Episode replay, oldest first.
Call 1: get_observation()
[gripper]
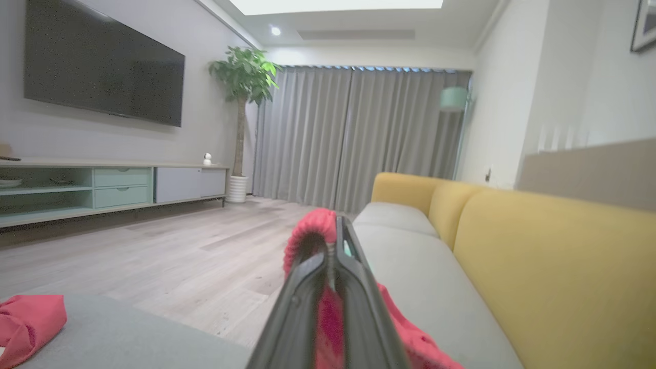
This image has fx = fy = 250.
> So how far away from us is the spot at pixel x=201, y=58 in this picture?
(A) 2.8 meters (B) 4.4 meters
(A) 2.8 meters
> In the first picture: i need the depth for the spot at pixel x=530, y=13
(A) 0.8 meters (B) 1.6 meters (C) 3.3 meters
(B) 1.6 meters
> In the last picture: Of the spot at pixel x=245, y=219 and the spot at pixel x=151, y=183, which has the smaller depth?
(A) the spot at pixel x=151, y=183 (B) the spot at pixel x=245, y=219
(A) the spot at pixel x=151, y=183
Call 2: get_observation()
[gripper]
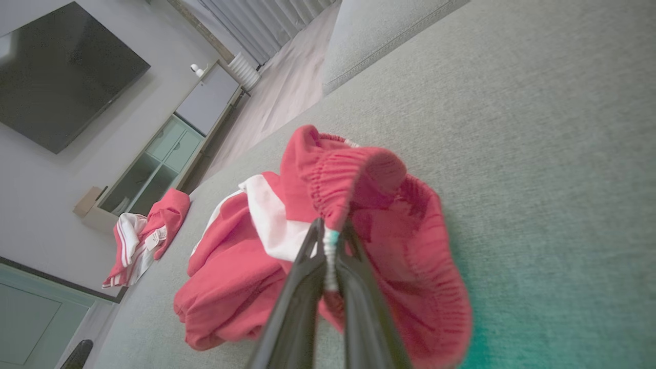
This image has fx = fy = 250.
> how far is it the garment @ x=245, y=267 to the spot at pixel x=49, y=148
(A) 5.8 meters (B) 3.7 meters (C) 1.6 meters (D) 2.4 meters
(D) 2.4 meters
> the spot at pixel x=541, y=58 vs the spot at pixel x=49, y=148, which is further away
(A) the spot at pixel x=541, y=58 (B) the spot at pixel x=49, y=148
(B) the spot at pixel x=49, y=148
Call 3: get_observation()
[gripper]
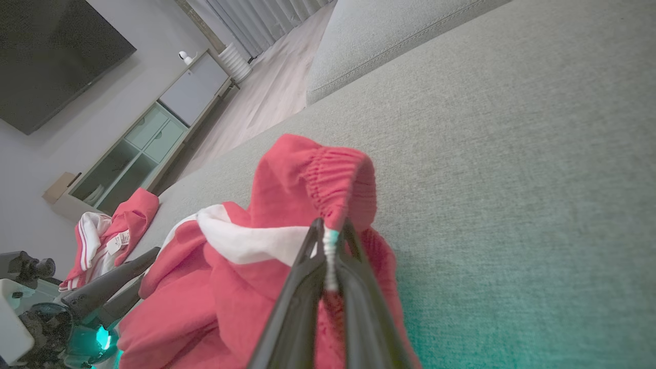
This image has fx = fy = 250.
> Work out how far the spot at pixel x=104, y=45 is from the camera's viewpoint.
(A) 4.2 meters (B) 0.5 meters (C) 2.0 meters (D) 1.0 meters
(C) 2.0 meters
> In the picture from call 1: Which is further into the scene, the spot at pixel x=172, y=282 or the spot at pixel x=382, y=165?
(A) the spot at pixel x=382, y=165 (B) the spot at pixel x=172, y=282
(A) the spot at pixel x=382, y=165
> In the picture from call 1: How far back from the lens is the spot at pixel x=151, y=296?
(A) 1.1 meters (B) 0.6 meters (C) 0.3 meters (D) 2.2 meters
(A) 1.1 meters
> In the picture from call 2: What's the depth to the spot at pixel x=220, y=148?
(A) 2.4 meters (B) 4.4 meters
(A) 2.4 meters
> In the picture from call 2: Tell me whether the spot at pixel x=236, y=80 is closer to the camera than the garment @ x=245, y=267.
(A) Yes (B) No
(B) No
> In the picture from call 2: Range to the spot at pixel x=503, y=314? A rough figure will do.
0.1 meters
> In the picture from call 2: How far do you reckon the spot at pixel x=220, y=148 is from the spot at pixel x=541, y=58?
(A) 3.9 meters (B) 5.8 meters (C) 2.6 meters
(C) 2.6 meters
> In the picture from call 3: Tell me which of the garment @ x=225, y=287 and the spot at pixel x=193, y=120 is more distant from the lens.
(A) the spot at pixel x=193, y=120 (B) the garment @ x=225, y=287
(A) the spot at pixel x=193, y=120
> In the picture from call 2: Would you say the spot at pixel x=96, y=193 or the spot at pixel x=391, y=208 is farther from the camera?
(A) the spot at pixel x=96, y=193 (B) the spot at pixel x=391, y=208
(A) the spot at pixel x=96, y=193
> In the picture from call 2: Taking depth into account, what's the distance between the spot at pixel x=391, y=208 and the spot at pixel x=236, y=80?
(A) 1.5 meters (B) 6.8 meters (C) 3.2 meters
(C) 3.2 meters
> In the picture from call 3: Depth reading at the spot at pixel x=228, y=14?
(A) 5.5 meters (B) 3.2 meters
(B) 3.2 meters
